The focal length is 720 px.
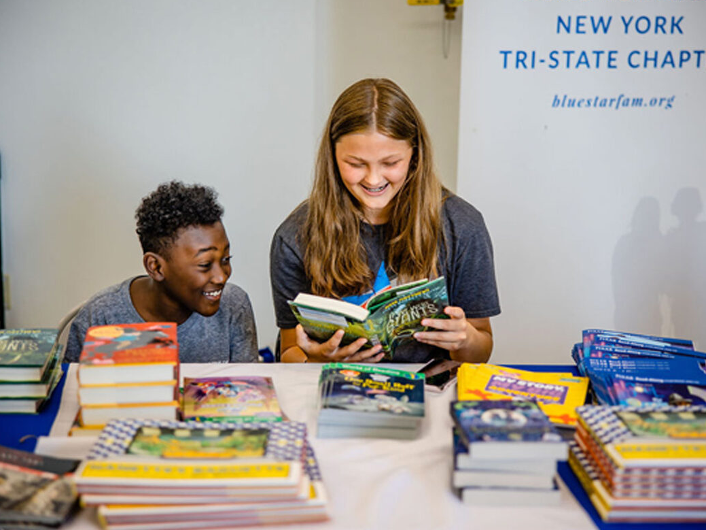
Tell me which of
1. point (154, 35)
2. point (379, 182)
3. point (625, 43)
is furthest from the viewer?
point (154, 35)

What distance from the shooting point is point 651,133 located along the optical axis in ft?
9.21

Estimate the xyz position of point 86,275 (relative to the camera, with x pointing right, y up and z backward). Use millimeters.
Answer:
(-1335, -54, -3617)

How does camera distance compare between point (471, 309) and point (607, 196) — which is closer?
point (471, 309)

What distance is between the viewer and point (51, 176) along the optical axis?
137 inches

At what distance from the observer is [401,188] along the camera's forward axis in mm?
1945

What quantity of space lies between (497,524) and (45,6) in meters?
3.22

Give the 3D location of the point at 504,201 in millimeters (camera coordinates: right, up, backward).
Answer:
(611, 258, -2886)

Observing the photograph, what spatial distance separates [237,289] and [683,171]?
183 centimetres

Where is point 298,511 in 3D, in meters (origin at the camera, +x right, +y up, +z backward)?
(-0.08, -0.37, -1.07)

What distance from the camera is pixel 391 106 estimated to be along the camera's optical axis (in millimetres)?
1804

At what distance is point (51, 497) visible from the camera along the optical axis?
109 centimetres

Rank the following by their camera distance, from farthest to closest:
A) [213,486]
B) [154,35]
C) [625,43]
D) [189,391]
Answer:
[154,35], [625,43], [189,391], [213,486]

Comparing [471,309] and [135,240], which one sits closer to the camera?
[471,309]

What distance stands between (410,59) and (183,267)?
1.98 meters

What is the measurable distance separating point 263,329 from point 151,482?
2636mm

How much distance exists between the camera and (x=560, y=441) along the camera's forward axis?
1.09 metres

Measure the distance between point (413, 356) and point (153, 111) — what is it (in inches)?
82.3

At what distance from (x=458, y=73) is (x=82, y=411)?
8.68 feet

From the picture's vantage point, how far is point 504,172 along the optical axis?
9.38 feet

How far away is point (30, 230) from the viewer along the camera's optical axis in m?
3.55

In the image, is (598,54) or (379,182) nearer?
(379,182)

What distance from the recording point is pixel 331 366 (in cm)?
157
